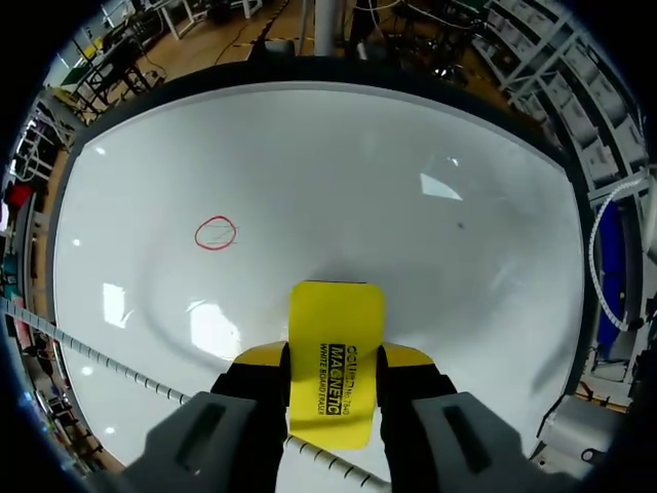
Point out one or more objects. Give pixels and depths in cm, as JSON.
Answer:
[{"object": "eraser", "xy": [336, 359], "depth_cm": 9.0}]

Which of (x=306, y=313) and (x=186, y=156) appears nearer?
(x=306, y=313)

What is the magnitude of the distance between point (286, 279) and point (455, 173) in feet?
0.537

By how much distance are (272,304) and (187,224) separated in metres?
0.092

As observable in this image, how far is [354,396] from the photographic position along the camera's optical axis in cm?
8.7

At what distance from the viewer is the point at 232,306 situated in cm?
13.5

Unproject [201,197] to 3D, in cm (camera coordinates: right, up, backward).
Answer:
(-10.3, 4.2, -14.2)

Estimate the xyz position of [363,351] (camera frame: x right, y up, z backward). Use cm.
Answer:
(1.4, -4.6, -9.2)

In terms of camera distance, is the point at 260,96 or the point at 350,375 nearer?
the point at 350,375

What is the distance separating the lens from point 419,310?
0.143m

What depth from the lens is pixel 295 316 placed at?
95 mm

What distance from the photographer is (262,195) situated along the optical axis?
146 millimetres

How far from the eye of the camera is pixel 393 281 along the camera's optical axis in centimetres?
14.4

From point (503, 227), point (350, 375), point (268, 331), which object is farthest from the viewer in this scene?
point (503, 227)

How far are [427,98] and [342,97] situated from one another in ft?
0.306

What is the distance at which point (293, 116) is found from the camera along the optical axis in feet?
0.510

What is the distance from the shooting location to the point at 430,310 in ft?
0.470

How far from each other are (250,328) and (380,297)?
91 millimetres
